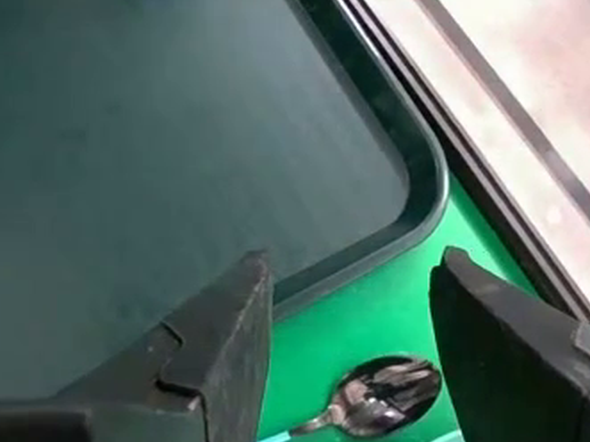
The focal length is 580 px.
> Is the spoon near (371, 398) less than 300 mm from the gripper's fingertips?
yes
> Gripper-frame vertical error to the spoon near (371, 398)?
down: 174 mm
